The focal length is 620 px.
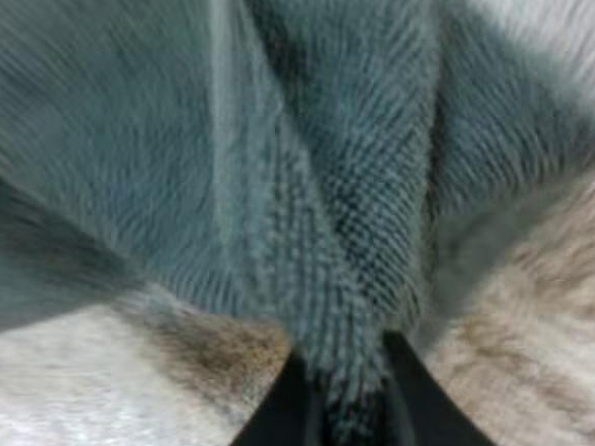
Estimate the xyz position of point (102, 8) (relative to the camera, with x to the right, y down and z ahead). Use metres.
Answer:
(-0.046, -0.050, 0.151)

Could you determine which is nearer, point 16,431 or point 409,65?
point 409,65

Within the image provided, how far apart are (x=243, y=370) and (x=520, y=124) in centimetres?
9.6

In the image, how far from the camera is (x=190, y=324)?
17.0 cm

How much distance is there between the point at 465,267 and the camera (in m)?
0.160

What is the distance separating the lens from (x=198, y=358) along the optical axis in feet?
0.564

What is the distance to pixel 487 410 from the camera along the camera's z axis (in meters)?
0.180

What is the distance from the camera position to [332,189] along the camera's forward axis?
12.8 cm

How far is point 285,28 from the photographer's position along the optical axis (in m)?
0.141

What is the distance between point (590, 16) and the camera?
142 millimetres

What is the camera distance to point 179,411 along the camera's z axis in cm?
17.2

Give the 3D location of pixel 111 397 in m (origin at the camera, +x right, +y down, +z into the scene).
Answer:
(-0.051, 0.048, 0.172)

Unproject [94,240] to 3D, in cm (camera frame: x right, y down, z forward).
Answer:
(-5.3, 0.5, 16.7)

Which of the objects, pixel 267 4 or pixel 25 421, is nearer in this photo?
pixel 267 4

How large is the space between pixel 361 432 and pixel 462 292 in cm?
8.7

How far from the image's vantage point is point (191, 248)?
15.6cm

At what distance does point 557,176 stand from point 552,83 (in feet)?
0.074

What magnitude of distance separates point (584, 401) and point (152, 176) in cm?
13.5

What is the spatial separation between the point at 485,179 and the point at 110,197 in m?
0.093

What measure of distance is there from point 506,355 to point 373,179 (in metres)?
0.064
